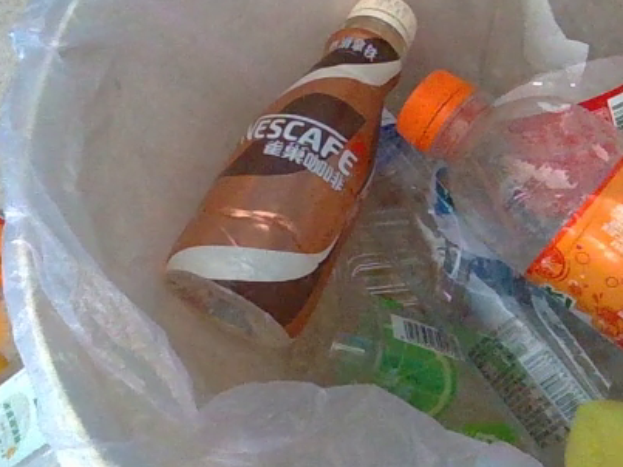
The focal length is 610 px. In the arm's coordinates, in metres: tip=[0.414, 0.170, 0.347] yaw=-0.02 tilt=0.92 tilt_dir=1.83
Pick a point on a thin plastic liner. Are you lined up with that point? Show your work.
Thin plastic liner: at (379, 449)
Where the gripper would land if it went straight down: (362, 446)
Error right in the image ≈ 0.004 m
Error up in the image ≈ -0.001 m
Image right, in the arm's axes = (cos(yaw), sin(yaw)) = (cos(-0.02), sin(-0.02)) = (1.000, -0.020)
Image up, in the arm's axes = (-sin(yaw), cos(yaw)) = (0.020, 1.000)
Move = error right × image right + error up × image up = 0.004 × (1.000, -0.020) + (-0.001) × (0.020, 1.000) = (0.004, -0.001) m
Target = tip + move = (0.414, 0.170) + (0.004, -0.001) = (0.418, 0.169) m
Distance to move = √(0.004² + (-0.001)²) = 0.004 m
Lined up (within 0.02 m)? 0.004 < 0.02, so yes
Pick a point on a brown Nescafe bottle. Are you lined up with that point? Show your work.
Brown Nescafe bottle: at (296, 201)
Where the gripper would land if it went straight down: (362, 446)
Error right in the image ≈ -0.024 m
Error up in the image ≈ 0.085 m
Image right, in the arm's axes = (cos(yaw), sin(yaw)) = (cos(-0.02), sin(-0.02)) = (1.000, -0.020)
Image up, in the arm's axes = (-sin(yaw), cos(yaw)) = (0.020, 1.000)
Move = error right × image right + error up × image up = -0.024 × (1.000, -0.020) + 0.085 × (0.020, 1.000) = (-0.022, 0.085) m
Target = tip + move = (0.414, 0.170) + (-0.022, 0.085) = (0.392, 0.255) m
Distance to move = √((-0.022)² + 0.085²) = 0.088 m
Lined up (within 0.02 m)? 0.088 ≥ 0.02, so no
